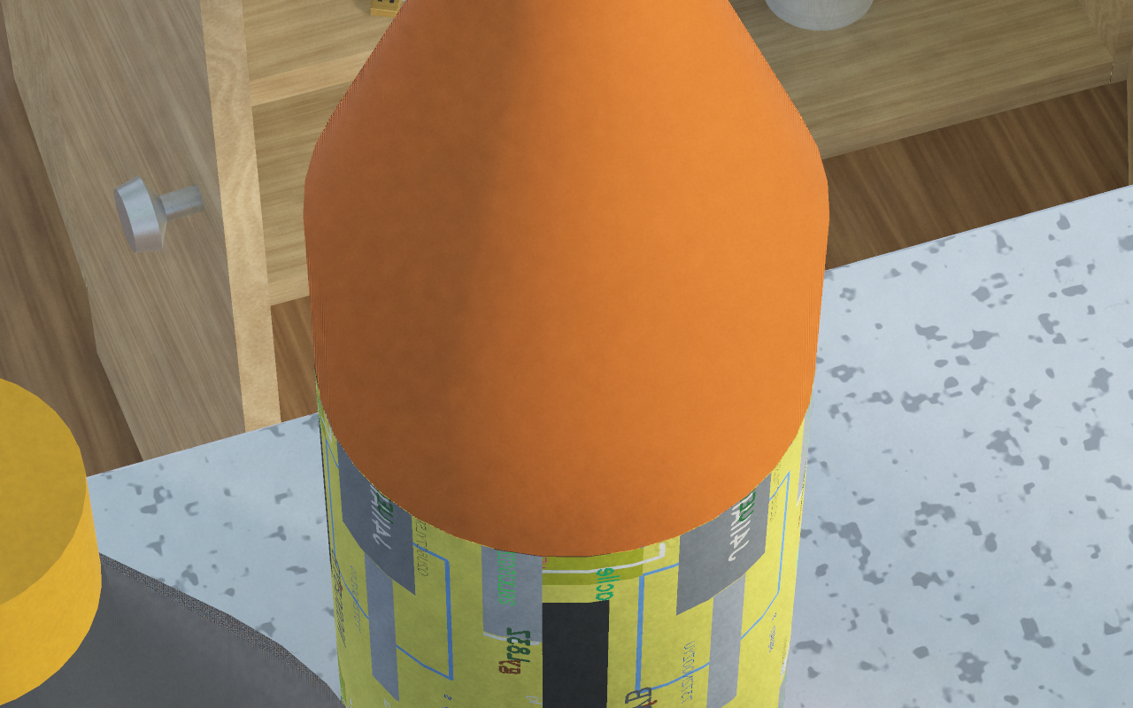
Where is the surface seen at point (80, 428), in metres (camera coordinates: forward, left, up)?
(1.725, 0.223, -0.034)

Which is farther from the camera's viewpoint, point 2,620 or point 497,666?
point 497,666

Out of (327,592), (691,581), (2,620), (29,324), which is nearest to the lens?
(2,620)

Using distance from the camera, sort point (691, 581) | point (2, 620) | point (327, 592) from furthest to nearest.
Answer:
point (327, 592) → point (691, 581) → point (2, 620)

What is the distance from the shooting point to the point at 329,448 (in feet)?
1.865

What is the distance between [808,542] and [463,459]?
0.209 m

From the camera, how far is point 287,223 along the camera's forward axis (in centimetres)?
177.8

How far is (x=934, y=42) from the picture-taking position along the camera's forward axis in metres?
1.850

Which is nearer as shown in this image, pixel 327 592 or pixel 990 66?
pixel 327 592

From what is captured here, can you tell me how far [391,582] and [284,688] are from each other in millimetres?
157

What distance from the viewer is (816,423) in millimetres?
749

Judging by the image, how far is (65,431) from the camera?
14.22 inches

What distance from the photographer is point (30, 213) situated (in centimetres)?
180.3

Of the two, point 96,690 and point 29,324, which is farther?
point 29,324

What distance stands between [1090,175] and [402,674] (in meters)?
1.269

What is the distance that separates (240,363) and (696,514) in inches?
32.80

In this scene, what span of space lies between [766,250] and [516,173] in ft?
0.135

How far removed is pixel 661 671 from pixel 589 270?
0.302 ft

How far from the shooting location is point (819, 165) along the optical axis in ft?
1.779

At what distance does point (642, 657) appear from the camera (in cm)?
57.2

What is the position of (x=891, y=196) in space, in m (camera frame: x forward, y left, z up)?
(1.812, -0.157, 0.076)

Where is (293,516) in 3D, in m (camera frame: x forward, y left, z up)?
(0.735, 0.053, -0.032)

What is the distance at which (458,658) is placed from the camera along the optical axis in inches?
22.66
